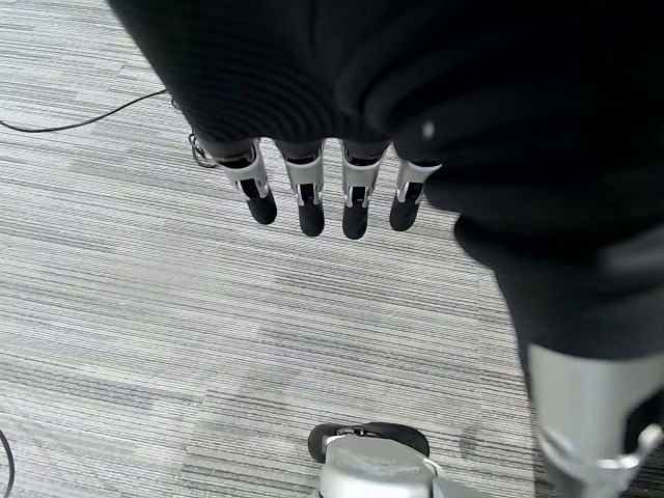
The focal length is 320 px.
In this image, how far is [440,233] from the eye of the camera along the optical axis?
645 millimetres

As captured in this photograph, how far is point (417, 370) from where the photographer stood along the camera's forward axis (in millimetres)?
550

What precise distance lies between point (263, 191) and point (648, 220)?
13.2cm

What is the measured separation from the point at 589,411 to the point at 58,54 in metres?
1.203

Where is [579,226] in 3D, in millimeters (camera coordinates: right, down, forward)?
(50, -8, 67)

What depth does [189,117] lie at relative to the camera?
7.9 cm

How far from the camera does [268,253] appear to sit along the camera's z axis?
61.1 centimetres

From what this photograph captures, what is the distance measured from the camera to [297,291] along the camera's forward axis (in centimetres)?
58.8

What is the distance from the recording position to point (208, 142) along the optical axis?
9.0 cm

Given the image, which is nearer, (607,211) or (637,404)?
(607,211)

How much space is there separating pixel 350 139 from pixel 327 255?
1.738 ft

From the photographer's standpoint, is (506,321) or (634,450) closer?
(634,450)

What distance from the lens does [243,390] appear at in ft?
1.730

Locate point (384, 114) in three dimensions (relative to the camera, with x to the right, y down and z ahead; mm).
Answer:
(9, -31, 65)

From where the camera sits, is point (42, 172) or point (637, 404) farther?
point (42, 172)

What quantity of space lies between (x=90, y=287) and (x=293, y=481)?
48.6 cm

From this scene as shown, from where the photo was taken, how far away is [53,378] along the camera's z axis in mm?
530

